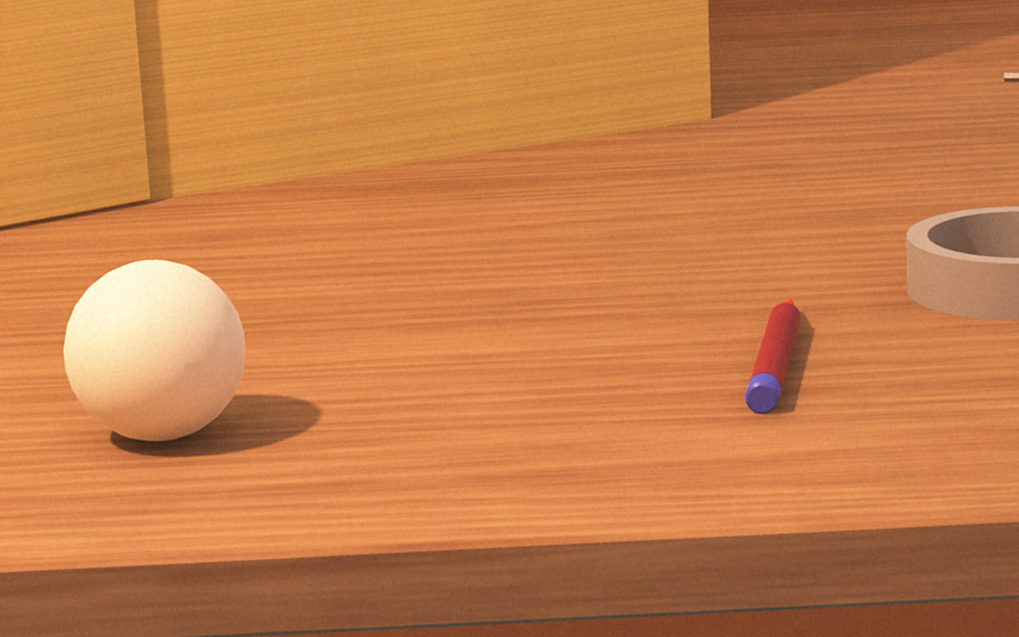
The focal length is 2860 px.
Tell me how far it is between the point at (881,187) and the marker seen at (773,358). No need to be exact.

approximately 32 centimeters

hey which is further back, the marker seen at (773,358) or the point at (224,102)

the point at (224,102)

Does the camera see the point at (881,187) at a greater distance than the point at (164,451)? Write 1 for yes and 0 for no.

1

